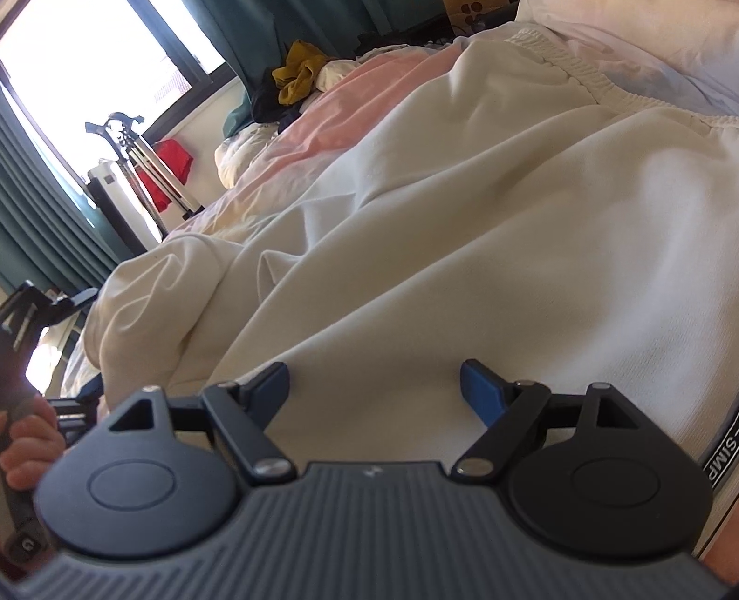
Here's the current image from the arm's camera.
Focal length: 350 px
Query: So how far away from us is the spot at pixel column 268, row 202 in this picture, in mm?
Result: ~422 millimeters
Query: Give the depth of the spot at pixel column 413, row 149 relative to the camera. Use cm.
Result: ~24.2 centimeters
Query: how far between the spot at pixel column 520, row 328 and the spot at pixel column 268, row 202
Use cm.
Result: ~36.7 centimeters
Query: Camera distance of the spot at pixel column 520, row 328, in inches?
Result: ~5.8 inches
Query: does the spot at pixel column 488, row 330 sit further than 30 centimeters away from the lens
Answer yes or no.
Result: No
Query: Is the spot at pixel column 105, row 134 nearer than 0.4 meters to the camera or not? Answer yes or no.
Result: No
